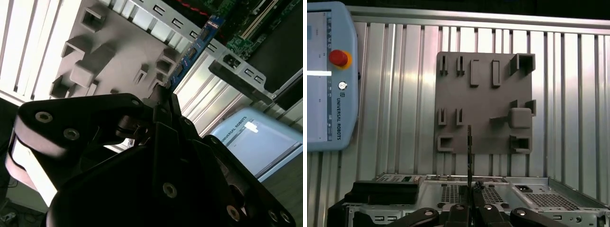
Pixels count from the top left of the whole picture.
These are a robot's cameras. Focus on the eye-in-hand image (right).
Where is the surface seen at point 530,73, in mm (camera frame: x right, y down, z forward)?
(158, -93, 408)

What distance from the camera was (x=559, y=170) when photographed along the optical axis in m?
0.404

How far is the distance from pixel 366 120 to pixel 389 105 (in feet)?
0.187

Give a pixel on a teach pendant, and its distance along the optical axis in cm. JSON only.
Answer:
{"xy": [331, 94], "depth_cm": 35.9}

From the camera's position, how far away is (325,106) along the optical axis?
0.358 meters

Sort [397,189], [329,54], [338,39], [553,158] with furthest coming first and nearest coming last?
[553,158] > [338,39] > [329,54] > [397,189]

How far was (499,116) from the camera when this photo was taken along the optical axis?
15.70 inches

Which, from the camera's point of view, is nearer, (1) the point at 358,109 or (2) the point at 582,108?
(1) the point at 358,109

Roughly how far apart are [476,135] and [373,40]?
303mm

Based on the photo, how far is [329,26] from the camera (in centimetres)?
36.6

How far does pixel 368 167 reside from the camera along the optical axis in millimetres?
388

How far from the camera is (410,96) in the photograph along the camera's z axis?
401 mm

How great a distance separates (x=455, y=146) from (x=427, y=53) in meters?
0.211

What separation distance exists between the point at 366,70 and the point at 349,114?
0.107 m

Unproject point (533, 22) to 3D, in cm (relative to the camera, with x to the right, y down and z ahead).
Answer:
(17.3, -21.3, 42.4)

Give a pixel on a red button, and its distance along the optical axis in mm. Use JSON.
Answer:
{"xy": [338, 58], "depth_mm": 338}

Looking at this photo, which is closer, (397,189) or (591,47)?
(397,189)

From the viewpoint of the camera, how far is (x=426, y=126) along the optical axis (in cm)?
39.8

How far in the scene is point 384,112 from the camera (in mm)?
397
